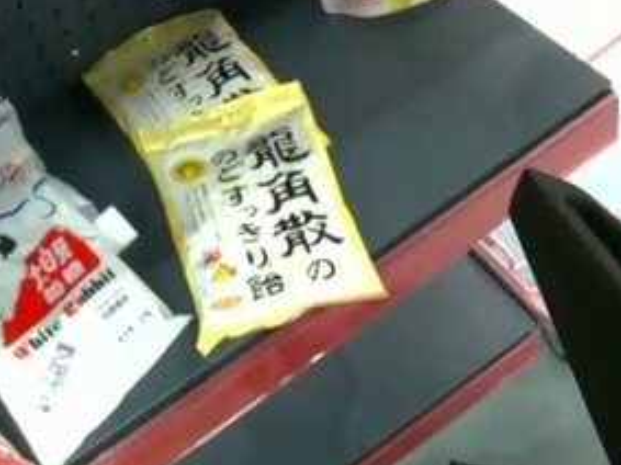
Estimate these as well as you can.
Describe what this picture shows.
Yellow and white bags with Japanese writing lie beside a White Rabbit bag on a dark shelf with a red edge, with a black gripper part visible at the right.
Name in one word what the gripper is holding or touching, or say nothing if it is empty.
Nothing
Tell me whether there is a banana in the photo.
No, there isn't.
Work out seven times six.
It's 42.
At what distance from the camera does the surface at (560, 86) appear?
0.608m
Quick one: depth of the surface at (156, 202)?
0.548m
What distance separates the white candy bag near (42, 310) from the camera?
0.475m
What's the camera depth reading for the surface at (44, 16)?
0.546m
